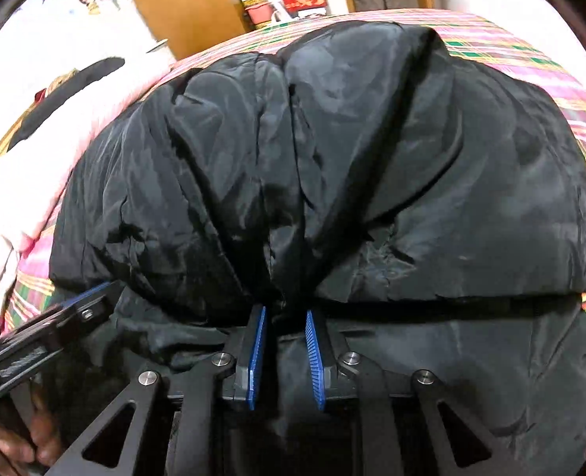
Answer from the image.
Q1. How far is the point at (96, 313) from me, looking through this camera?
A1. The point at (96, 313) has a depth from the camera of 10.3 cm.

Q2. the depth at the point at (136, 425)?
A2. The camera is separated from the point at (136, 425) by 3.9 cm.

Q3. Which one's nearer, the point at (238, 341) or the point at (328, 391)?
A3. The nearer to the camera, of the point at (238, 341) and the point at (328, 391), is the point at (328, 391).

